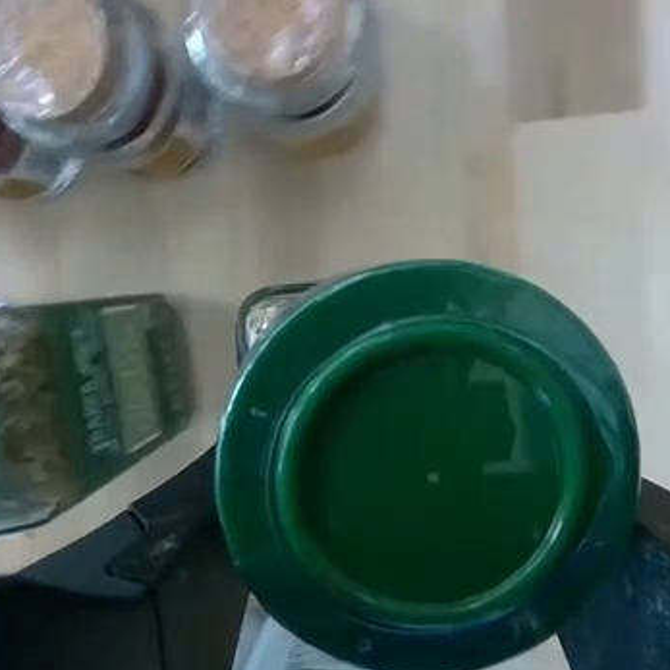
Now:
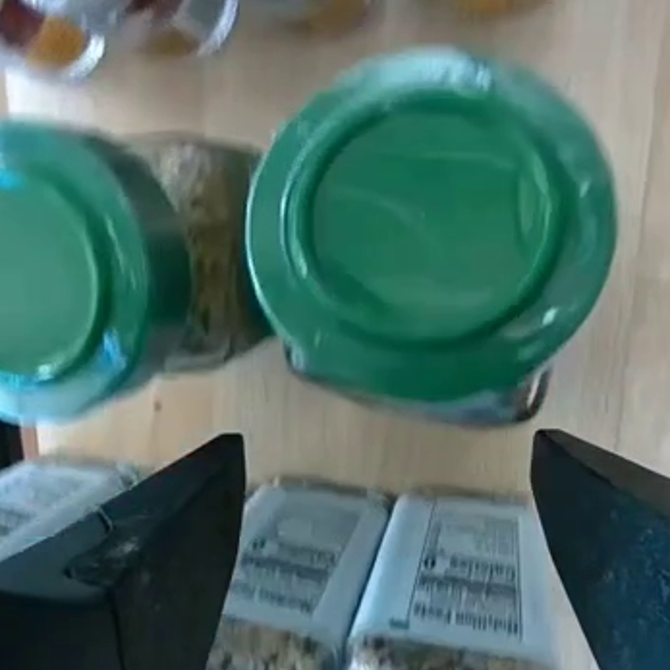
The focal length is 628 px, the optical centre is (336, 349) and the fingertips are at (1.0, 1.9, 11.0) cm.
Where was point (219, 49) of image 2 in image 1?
[64, 191]
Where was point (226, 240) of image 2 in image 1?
[47, 402]
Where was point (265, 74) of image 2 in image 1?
[109, 209]
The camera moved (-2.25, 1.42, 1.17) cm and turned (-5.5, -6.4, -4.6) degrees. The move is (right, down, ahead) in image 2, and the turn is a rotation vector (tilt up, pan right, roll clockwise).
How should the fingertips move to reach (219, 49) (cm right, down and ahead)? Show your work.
Same point in image 1: (64, 191)
Lens distortion: small
Corrected for the turn = (64, 191) rotated by (5.5, 6.4, 4.6) degrees = (153, 114)
Parallax in x = 153 - 219 = -66 px
Pixels from centre = 153 - 336 = -183 px
Depth = (focal length * move right - pixels from centre * move ahead) / parallax = (628 * (-2.25) - (-183) * 1.17) / (-66) = (-1413 - (-214.11)) / (-66) = -1198.89 / (-66) = 18.2 cm
Right of the camera = (x - centre x) * depth / focal length = (219 - 336) * 18.2 / 628 = -3.4 cm
Down from the camera = (y - centre y) * depth / focal length = (49 - 349) * 18.2 / 628 = -8.7 cm
From the fingertips = (right, down, depth) - fingertips = (-3.4, -8.7, 18.2) - (1.0, 1.9, 11.0) = (-4.4, -10.6, 7.2) cm
Would closing now pinch that exact spot? no
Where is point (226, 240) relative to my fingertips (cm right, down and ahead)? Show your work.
Same point in image 1: (47, 402)
Lens distortion: small
Corrected for the turn = (47, 402) rotated by (5.5, 6.4, 4.6) degrees = (128, 321)
Parallax in x = 128 - 226 = -98 px
Pixels from centre = 128 - 336 = -208 px
Depth = (focal length * move right - pixels from centre * move ahead) / parallax = (628 * (-2.25) - (-208) * 1.17) / (-98) = (-1413 - (-243.36)) / (-98) = -1169.64 / (-98) = 11.9 cm
Right of the camera = (x - centre x) * depth / focal length = (226 - 336) * 11.9 / 628 = -2.1 cm
Down from the camera = (y - centre y) * depth / focal length = (240 - 349) * 11.9 / 628 = -2.1 cm
From the fingertips = (right, down, depth) - fingertips = (-2.1, -2.1, 11.9) - (1.0, 1.9, 11.0) = (-3.1, -4.0, 0.9) cm
Would closing now pinch that exact spot? no
